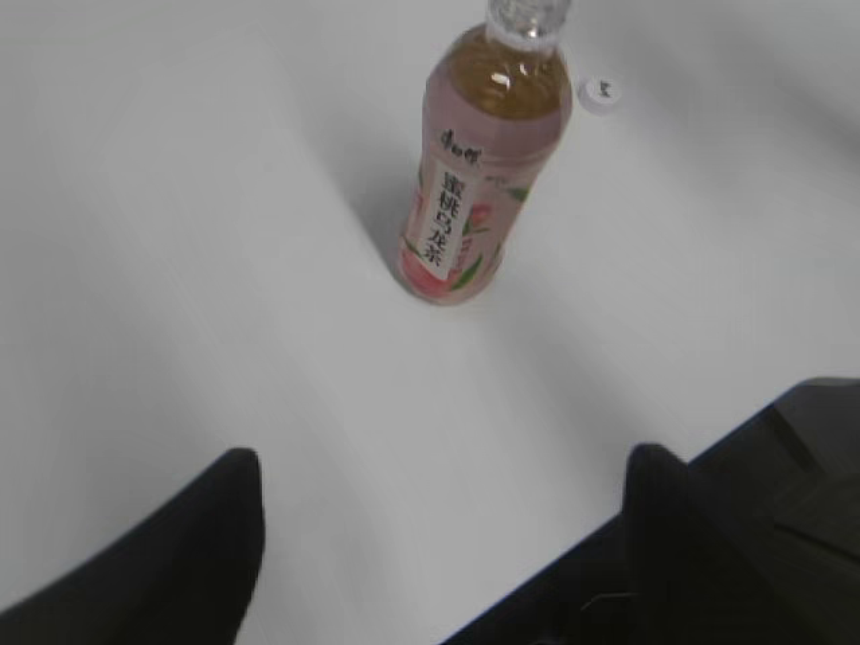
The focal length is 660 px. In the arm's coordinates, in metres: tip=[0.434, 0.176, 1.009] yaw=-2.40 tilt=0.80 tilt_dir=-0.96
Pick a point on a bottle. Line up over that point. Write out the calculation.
Bottle: pixel (497, 97)
Where the gripper would land: (369, 555)
Error right in the image ≈ 0.033 m
Error up in the image ≈ 0.159 m
Image right, in the arm's axes = (cos(yaw), sin(yaw)) = (cos(-2.40), sin(-2.40)) = (-0.737, -0.675)
Image up, in the arm's axes = (-sin(yaw), cos(yaw)) = (0.675, -0.737)
Move = error right * image right + error up * image up = 0.033 * (-0.737, -0.675) + 0.159 * (0.675, -0.737) = (0.083, -0.139) m
Goal = tip + move = (0.434, 0.176) + (0.083, -0.139) = (0.517, 0.037) m
Length of the move = sqrt(0.083^2 + (-0.139)^2) = 0.162 m
Lined up before the move (within 0.02 m)? 0.162 >= 0.02, so no
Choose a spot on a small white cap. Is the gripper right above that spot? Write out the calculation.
Small white cap: pixel (598, 93)
Where the gripper would land: (369, 555)
Error right in the image ≈ 0.153 m
Error up in the image ≈ 0.321 m
Image right, in the arm's axes = (cos(yaw), sin(yaw)) = (cos(-2.40), sin(-2.40)) = (-0.737, -0.675)
Image up, in the arm's axes = (-sin(yaw), cos(yaw)) = (0.675, -0.737)
Move = error right * image right + error up * image up = 0.153 * (-0.737, -0.675) + 0.321 * (0.675, -0.737) = (0.104, -0.340) m
Goal = tip + move = (0.434, 0.176) + (0.104, -0.340) = (0.538, -0.164) m
Length of the move = sqrt(0.104^2 + (-0.340)^2) = 0.356 m
Lined up (within 0.02 m)? 0.356 >= 0.02, so no
